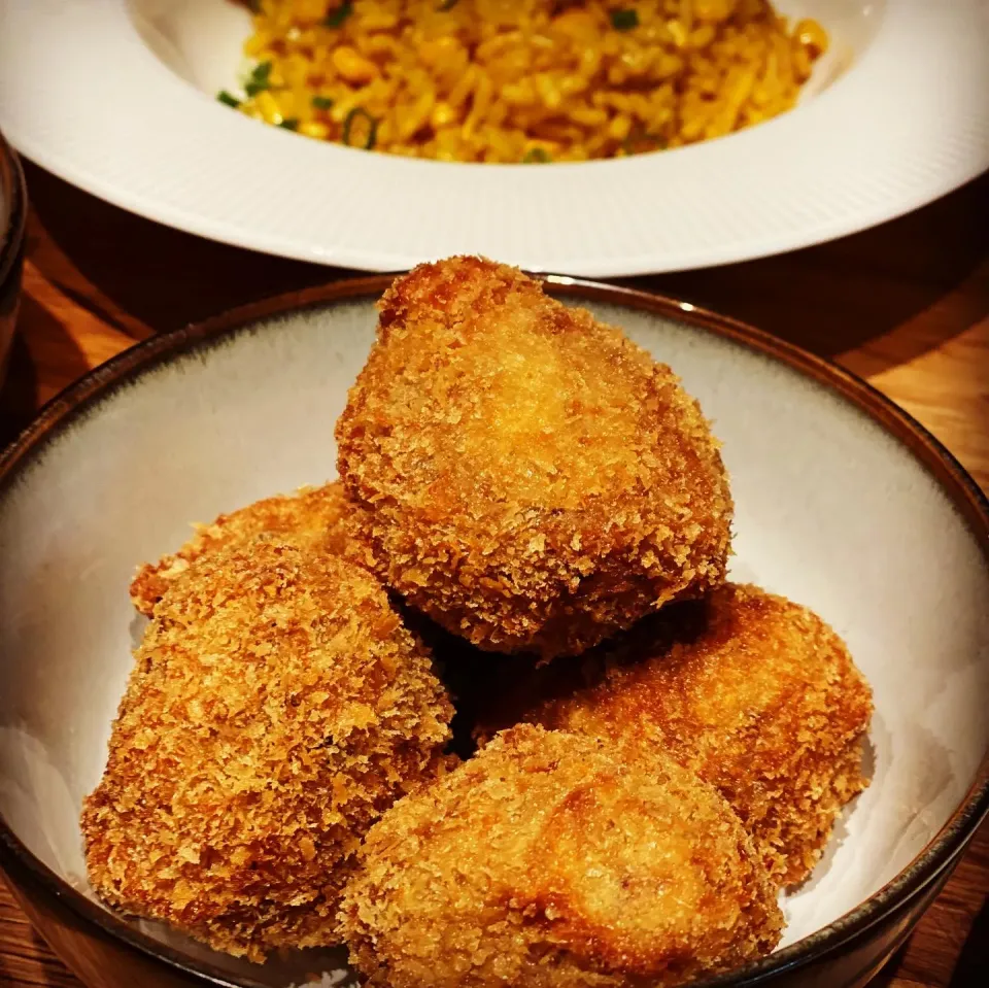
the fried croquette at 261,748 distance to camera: 22.5 centimetres
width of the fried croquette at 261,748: 4.0 centimetres
